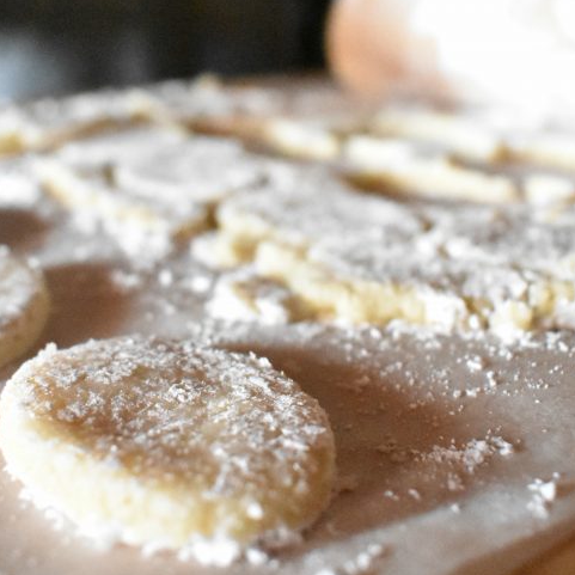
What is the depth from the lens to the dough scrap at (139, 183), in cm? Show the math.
Edge pixels: (59, 202), (274, 163)
Real size across the line of sight ≈ 6.8 cm
Size in pixels = √((274 - 59)² + (202 - 163)²) = 219 px
Focal length ≈ 1470 px
Distance from the camera = focal length · real size / size in pixels = 1470 · 6.8 / 219 = 45.6 cm
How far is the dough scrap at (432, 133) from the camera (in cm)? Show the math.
Edge pixels: (376, 115), (503, 155)
Real size across the line of sight ≈ 4.7 cm
Size in pixels = √((503 - 376)² + (155 - 115)²) = 133 px
Distance from the camera = focal length · real size / size in pixels = 1470 · 4.7 / 133 = 51.9 cm
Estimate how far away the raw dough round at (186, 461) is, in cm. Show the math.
Edge pixels: (0, 423), (336, 467)
Real size across the line of sight ≈ 7.0 cm
Size in pixels = √((336 - 0)² + (467 - 423)²) = 339 px
Distance from the camera = focal length · real size / size in pixels = 1470 · 7.0 / 339 = 30.4 cm
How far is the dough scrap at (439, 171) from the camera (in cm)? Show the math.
Edge pixels: (345, 141), (515, 200)
Real size across the line of sight ≈ 5.7 cm
Size in pixels = √((515 - 345)² + (200 - 141)²) = 180 px
Distance from the camera = focal length · real size / size in pixels = 1470 · 5.7 / 180 = 46.5 cm
